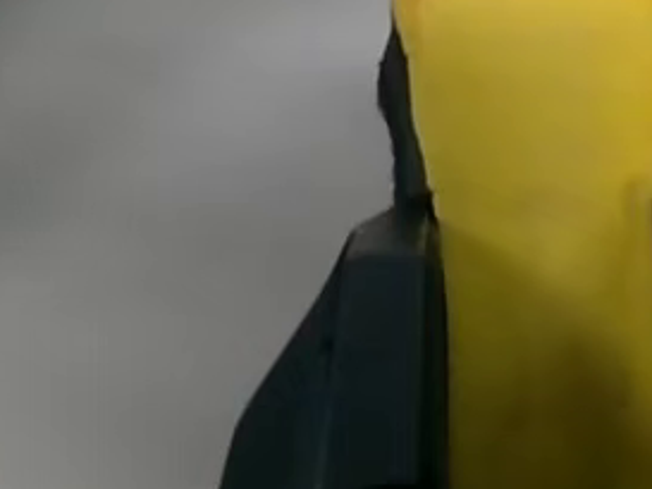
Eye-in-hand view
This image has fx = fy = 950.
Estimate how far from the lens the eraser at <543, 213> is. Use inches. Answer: 3.5 in
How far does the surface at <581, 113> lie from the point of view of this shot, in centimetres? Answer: 9.0 cm
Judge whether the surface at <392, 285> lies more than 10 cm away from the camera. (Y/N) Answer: N
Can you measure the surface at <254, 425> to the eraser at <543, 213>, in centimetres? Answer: 3.7 cm
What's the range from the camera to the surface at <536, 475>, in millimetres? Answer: 90 mm
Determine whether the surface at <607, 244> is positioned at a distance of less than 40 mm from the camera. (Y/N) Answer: N
